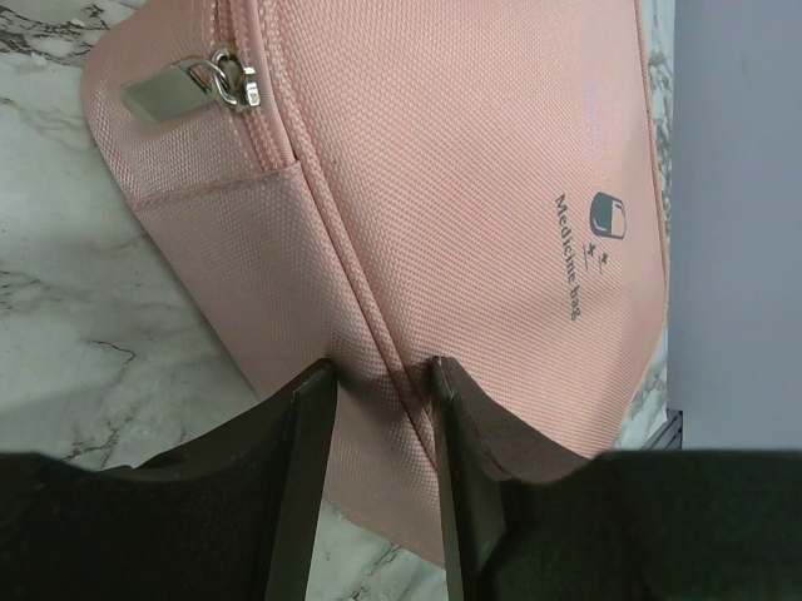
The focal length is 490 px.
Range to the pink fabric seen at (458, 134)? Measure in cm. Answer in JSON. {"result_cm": 14.1}
